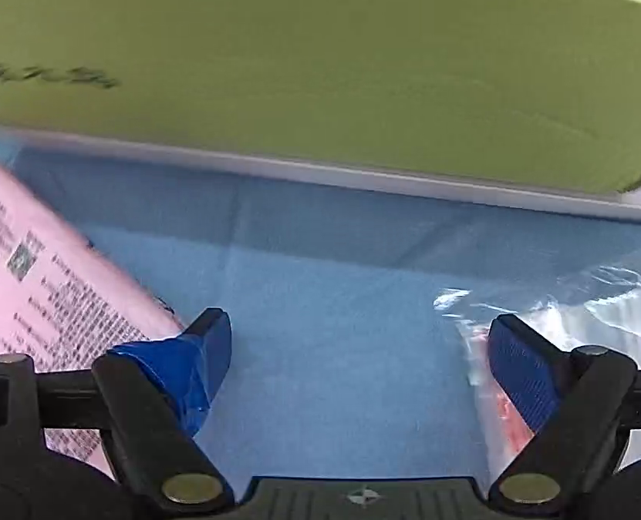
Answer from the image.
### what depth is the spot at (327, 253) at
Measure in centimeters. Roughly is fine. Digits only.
18

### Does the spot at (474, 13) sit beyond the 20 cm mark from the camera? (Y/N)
N

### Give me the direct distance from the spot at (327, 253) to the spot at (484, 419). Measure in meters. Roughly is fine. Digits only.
0.07

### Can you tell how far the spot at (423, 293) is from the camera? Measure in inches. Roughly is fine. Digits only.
7

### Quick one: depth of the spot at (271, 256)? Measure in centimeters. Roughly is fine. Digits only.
18

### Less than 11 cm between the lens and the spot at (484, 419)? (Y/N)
N

